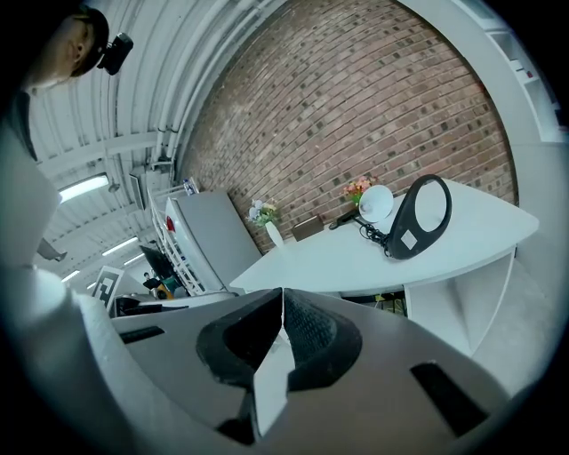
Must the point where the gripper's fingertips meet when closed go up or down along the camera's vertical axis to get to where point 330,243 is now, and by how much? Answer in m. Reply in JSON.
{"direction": "down", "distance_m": 0.032}

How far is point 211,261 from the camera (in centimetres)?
95.0

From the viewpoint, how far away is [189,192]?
1.056 m

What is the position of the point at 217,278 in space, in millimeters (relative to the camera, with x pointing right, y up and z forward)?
(-529, -423, 949)

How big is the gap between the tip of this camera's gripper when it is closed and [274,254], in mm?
814

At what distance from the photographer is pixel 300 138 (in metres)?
0.781

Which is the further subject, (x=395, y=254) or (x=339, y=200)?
(x=339, y=200)

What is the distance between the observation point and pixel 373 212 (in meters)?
0.494

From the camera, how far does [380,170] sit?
24.37 inches

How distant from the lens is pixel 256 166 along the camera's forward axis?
3.416 ft

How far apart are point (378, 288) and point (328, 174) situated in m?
0.707

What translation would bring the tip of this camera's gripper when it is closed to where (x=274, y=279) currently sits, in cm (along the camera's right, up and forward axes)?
(-3.9, -18.1, 44.1)

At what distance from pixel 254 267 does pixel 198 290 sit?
0.913 m

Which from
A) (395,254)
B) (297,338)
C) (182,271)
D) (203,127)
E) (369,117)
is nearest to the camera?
(297,338)

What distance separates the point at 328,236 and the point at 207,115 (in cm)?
170.2

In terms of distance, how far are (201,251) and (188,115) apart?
58.46 inches

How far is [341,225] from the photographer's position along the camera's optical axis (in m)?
0.698

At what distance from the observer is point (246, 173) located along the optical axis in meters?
1.123

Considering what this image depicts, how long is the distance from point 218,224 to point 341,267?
3.453 ft

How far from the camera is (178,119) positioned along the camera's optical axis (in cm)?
103.6

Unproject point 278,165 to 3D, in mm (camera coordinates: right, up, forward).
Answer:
(-47, 429, 937)

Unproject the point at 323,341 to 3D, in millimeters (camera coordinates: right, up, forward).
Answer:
(21, -66, 60)

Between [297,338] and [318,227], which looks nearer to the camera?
[297,338]

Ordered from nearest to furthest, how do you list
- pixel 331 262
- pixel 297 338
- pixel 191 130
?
pixel 297 338 < pixel 331 262 < pixel 191 130

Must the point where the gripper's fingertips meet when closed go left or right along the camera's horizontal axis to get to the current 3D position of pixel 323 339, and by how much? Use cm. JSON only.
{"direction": "right", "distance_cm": 2.8}

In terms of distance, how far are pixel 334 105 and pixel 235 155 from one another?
2.977 feet

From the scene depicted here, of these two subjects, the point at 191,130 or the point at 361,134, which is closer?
the point at 361,134
